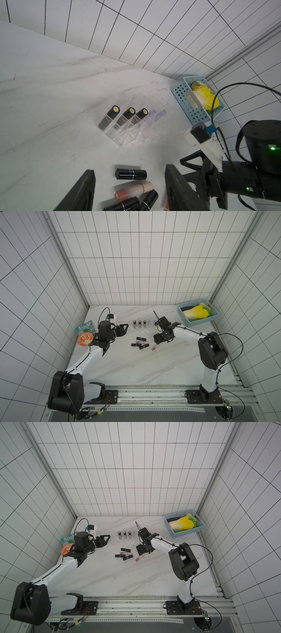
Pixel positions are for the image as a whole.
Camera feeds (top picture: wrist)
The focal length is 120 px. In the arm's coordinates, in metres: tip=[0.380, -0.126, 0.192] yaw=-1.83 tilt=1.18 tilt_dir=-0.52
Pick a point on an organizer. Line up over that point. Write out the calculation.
Organizer: at (124, 140)
Where the gripper would land: (73, 187)
Gap right in the image ≈ 0.104 m
Gap up in the image ≈ 0.102 m
Image right, in the arm's axes = (cos(yaw), sin(yaw)) = (cos(-1.83), sin(-1.83)) = (-0.256, -0.967)
Image up, in the arm's axes = (-sin(yaw), cos(yaw)) = (0.967, -0.256)
Move = gap right * image right + gap up * image up = 0.104 * (-0.256, -0.967) + 0.102 * (0.967, -0.256) = (0.072, -0.127) m
Goal = tip + move = (0.380, -0.126) + (0.072, -0.127) = (0.452, -0.253) m
Length of the move = sqrt(0.072^2 + (-0.127)^2) = 0.146 m
Already lined up (within 0.02 m)? 0.146 >= 0.02, so no
